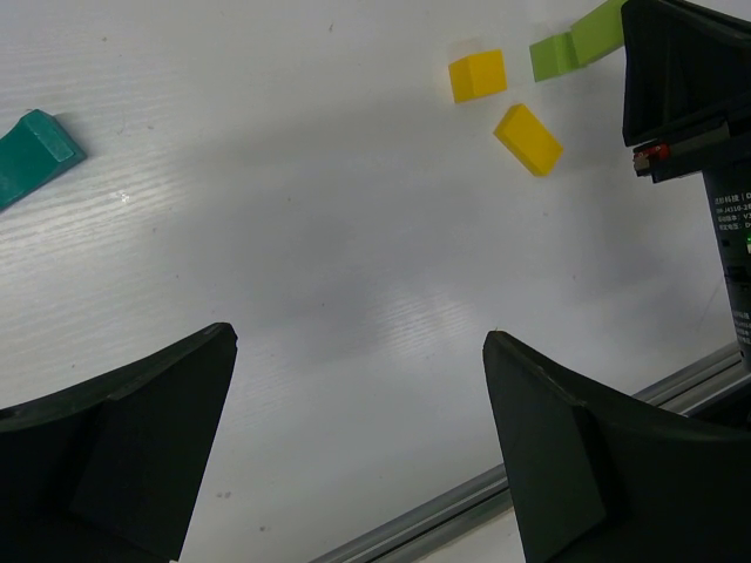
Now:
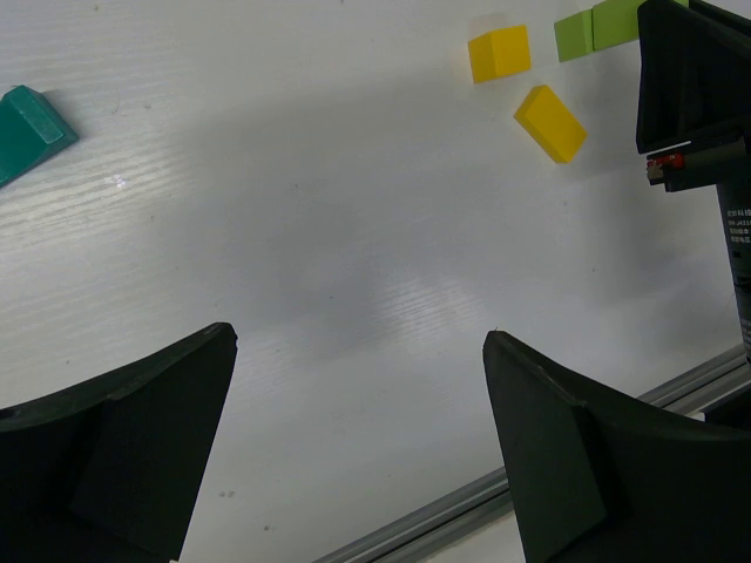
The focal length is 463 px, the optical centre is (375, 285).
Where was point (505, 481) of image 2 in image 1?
[499, 482]
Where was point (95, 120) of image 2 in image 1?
[102, 140]
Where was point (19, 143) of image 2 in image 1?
[33, 162]
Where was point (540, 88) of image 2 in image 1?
[517, 107]
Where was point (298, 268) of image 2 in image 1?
[291, 276]
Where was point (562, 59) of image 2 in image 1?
[537, 79]
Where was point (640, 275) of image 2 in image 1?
[620, 281]
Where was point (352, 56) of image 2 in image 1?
[340, 79]
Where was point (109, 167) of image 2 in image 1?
[115, 182]
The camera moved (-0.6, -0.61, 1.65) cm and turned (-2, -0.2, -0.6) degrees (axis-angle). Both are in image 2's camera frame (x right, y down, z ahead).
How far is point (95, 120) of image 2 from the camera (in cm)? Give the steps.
In image 1: (102, 140)
Lens distortion: small
Corrected for the turn = (102, 140) rotated by (2, 0.2, 0.6) degrees = (103, 119)
Disparity in x = 103 - 95 = 8 px, too small to triangulate
Depth by eye ≈ 22.4 cm
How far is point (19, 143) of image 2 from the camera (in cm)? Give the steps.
In image 1: (33, 162)
Lens distortion: small
Corrected for the turn = (33, 162) rotated by (2, 0.2, 0.6) degrees = (33, 141)
Disparity in x = 33 - 19 = 14 px
Pixels from centre = 33 - 375 = -342 px
Depth = (focal length × move right - pixels from centre × move ahead) / disparity = (463 × (-0.6) - (-342) × 1.65) / 14 = (-277.8 - (-564.3)) / 14 = 286.5 / 14 = 20.5 cm
